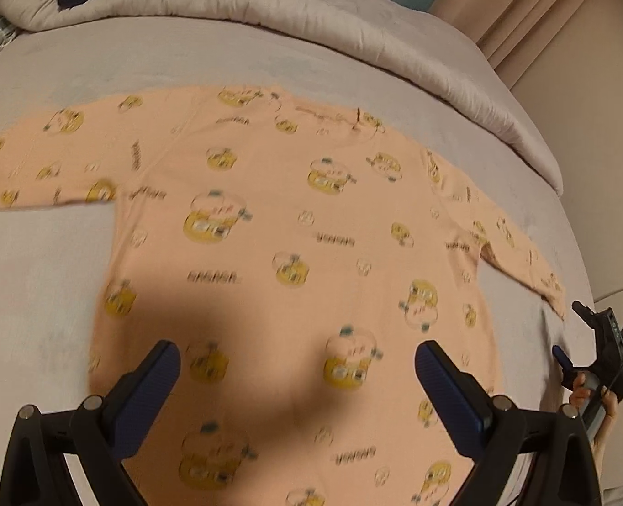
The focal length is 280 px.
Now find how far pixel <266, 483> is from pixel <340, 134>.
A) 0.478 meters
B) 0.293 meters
B
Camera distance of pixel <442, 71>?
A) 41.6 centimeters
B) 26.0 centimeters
A
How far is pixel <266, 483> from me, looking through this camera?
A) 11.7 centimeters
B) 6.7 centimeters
A
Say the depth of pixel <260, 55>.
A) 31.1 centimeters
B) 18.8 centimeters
A
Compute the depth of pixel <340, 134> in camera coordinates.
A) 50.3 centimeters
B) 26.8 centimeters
B
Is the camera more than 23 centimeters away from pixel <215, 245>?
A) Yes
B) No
B
